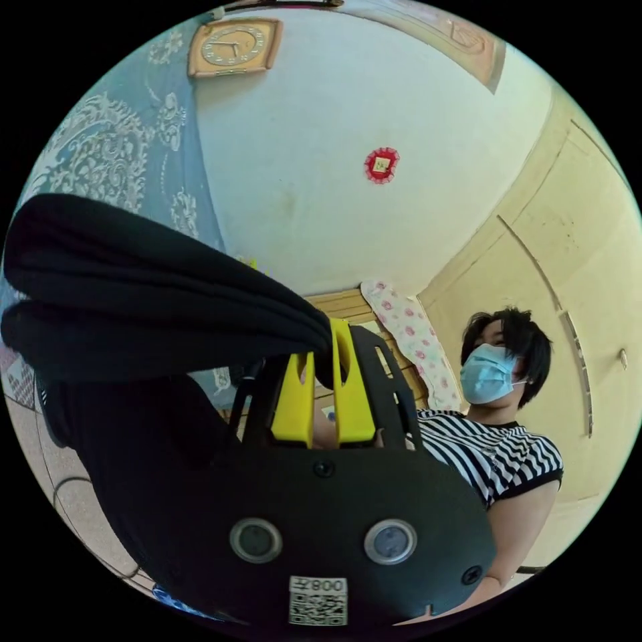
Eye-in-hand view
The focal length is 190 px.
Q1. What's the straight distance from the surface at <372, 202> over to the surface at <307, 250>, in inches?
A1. 31 in

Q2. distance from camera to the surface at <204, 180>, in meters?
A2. 0.83 m

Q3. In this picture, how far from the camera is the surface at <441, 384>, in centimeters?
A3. 216 cm

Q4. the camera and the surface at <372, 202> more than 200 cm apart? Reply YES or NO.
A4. NO

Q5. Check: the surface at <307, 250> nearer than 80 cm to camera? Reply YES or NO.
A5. NO

